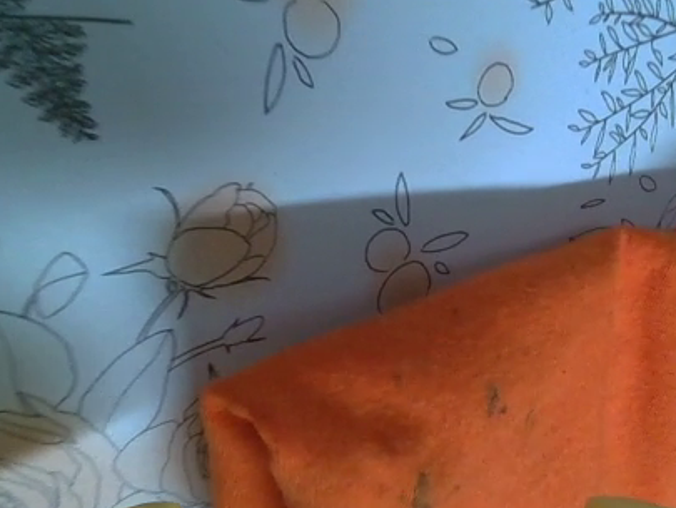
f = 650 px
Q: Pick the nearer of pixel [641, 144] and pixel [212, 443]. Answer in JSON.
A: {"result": "pixel [212, 443]"}
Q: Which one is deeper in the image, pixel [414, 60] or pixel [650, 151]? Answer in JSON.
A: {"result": "pixel [650, 151]"}
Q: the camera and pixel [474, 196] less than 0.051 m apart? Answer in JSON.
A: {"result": false}
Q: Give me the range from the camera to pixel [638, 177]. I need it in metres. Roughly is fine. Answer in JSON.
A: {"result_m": 0.15}
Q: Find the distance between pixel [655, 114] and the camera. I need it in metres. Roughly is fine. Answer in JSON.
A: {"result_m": 0.15}
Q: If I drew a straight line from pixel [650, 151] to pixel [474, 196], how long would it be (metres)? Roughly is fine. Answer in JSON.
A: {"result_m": 0.05}
